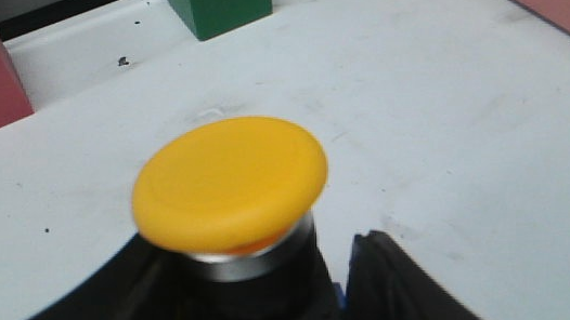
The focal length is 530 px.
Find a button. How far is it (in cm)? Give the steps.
Location: (231, 185)
Edges: (134, 185), (323, 185)
Apparent span = 323 − 134 = 189 px
Actual span ≈ 3.7 cm
Depth = focal length × actual span ÷ apparent span = 530 × 3.7 ÷ 189 = 10.4 cm
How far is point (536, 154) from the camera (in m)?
0.23
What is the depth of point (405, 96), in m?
0.26
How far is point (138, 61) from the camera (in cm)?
29.5
